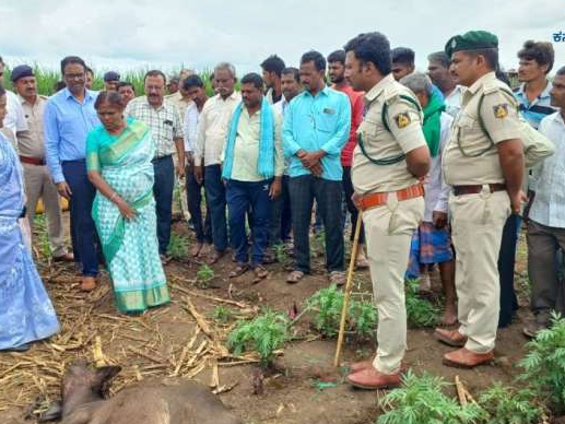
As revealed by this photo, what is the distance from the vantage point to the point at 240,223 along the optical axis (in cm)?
593

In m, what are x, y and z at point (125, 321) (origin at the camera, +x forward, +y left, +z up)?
(4.67, 1.36, -0.95)

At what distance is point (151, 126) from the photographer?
19.5ft

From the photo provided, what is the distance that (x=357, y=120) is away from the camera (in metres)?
5.79

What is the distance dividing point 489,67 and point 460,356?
191cm

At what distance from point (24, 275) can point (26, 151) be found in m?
1.96

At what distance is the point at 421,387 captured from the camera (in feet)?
9.96

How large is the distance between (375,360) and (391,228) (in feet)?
2.87

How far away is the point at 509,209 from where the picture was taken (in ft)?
12.0

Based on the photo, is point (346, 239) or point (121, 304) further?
point (346, 239)

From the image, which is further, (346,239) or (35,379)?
(346,239)

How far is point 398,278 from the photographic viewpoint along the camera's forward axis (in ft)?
11.1

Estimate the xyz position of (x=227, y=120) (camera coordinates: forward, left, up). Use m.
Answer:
(6.11, 0.61, 1.02)

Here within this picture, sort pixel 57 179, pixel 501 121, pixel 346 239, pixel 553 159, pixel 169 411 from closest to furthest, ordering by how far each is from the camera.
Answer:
pixel 169 411, pixel 501 121, pixel 553 159, pixel 57 179, pixel 346 239

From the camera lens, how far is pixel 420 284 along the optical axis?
505 centimetres

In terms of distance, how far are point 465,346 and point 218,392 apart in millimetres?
1724

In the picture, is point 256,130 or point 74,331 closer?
point 74,331

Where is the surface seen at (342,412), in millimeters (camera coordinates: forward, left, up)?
(3309, -356, -1198)

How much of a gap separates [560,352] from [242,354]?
6.70ft

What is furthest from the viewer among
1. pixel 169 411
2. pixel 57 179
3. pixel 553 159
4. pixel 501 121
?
pixel 57 179

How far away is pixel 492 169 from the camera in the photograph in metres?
3.57

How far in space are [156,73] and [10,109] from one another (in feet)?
5.36

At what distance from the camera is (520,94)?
5.10 meters
